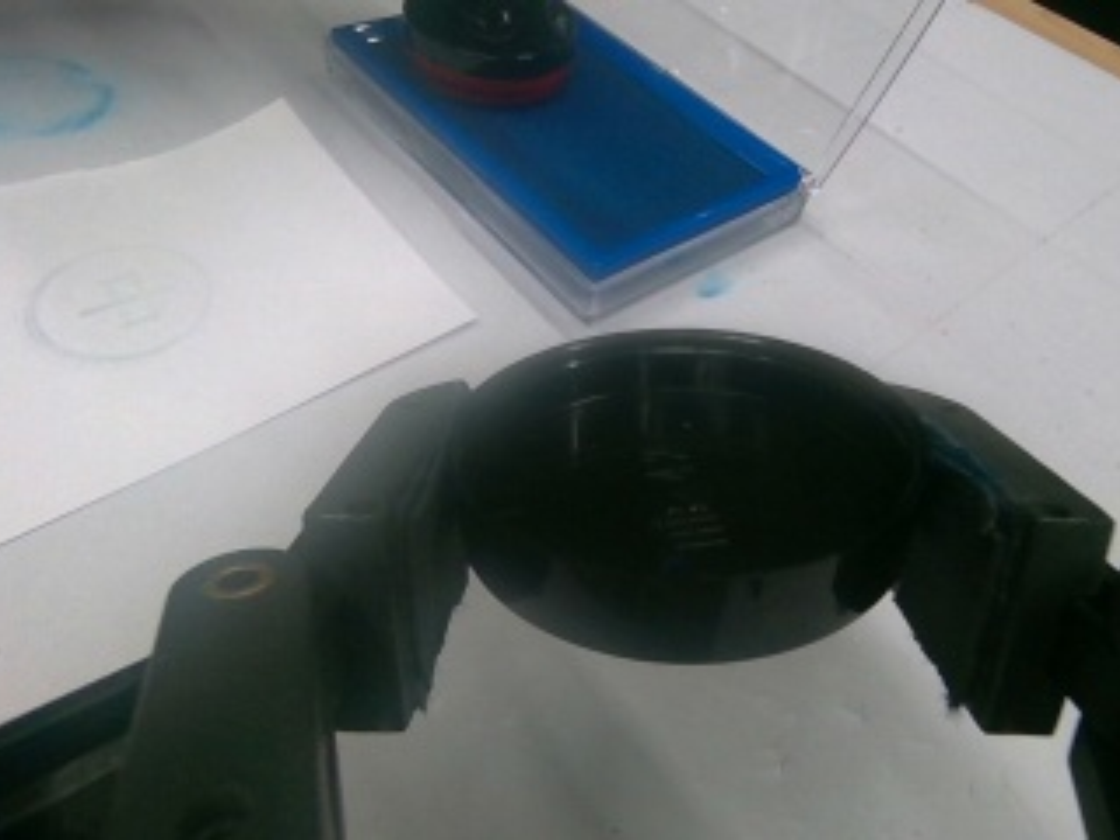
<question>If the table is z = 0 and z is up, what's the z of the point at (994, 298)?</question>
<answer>0 mm</answer>
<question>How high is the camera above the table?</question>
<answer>140 mm</answer>
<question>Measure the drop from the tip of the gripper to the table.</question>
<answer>49 mm</answer>
